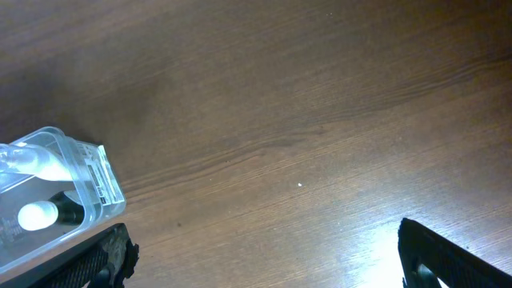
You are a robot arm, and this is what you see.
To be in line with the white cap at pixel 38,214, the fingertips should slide 23.7 cm to the left.
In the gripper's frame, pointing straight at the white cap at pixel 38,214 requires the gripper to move down.
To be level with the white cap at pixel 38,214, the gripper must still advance 15.0 cm.
